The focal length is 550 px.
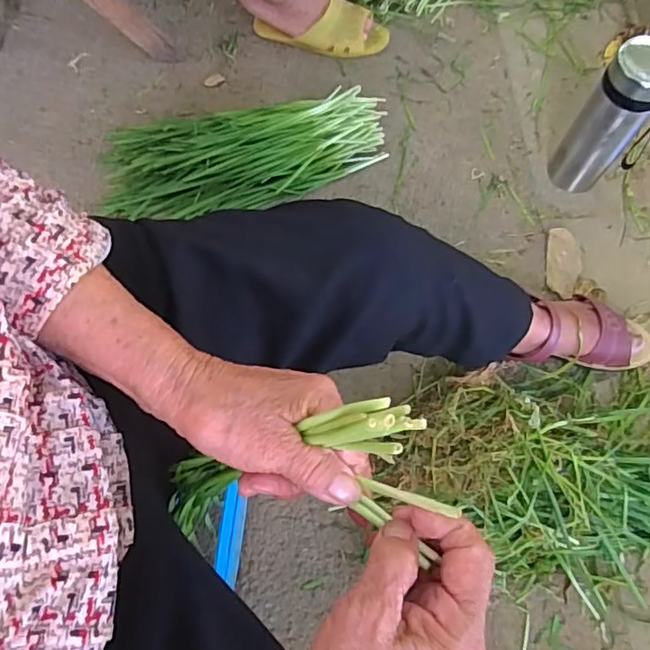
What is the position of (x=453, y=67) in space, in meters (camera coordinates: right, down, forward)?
(0.229, -0.459, 1.003)

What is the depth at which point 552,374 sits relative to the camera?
0.778 meters

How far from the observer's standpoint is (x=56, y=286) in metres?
0.282

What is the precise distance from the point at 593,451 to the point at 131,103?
0.915 m

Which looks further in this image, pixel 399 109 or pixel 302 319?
pixel 399 109

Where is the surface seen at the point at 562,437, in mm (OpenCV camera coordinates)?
(310, 147, 711)

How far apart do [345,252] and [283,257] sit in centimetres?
4.6

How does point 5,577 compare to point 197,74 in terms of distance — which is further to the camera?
point 197,74

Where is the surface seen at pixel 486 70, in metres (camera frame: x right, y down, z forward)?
(0.287, -0.453, 0.996)

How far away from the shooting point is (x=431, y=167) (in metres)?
0.930

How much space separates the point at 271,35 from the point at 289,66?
0.067 m

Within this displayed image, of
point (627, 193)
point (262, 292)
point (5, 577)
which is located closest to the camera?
point (5, 577)

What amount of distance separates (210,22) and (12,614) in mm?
1060

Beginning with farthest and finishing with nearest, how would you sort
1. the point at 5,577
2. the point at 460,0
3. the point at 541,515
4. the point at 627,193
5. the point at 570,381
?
the point at 460,0
the point at 627,193
the point at 570,381
the point at 541,515
the point at 5,577

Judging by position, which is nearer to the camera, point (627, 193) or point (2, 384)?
point (2, 384)

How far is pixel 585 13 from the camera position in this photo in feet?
3.485

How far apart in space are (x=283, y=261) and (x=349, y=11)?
780 millimetres

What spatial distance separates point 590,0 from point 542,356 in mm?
772

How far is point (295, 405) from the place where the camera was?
0.958 feet

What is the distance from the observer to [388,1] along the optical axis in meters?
1.028

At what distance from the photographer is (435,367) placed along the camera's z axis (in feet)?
2.634

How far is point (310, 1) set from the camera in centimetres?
96.7

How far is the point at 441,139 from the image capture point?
37.40 inches
